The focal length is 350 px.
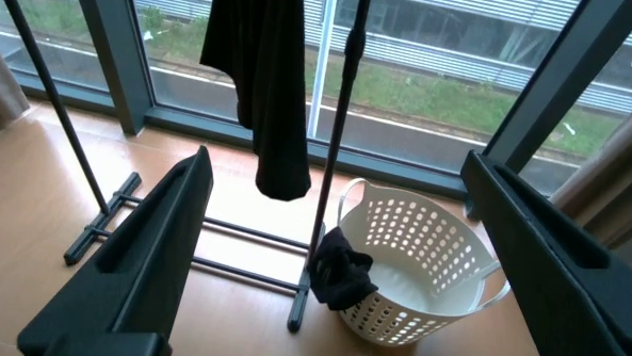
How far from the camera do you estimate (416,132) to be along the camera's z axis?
1420 millimetres

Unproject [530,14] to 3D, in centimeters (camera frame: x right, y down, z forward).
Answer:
(66.5, -50.8, 106.8)

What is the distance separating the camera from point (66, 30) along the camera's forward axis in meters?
1.353

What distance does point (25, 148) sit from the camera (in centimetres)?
128.2

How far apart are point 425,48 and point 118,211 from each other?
3.914ft

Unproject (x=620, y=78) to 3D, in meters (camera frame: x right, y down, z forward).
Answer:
(0.965, -0.315, 1.090)

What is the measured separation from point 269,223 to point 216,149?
1.333ft

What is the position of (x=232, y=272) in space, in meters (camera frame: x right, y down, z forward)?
(-0.260, 0.297, 1.082)

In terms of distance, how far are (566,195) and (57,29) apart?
1974 mm

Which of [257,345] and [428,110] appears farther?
[428,110]

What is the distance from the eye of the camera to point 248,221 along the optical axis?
3.976 feet

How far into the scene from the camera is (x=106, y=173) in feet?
4.080

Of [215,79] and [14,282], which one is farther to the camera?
[215,79]

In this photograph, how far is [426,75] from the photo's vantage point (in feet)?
4.137

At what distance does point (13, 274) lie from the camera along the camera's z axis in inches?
37.00

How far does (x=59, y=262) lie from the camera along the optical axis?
39.35 inches

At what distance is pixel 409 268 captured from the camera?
1155mm

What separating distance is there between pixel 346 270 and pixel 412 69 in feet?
2.602

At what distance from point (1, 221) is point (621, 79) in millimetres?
1999

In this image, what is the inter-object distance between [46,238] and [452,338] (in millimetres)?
1304

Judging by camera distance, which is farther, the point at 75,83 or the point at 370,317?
the point at 75,83
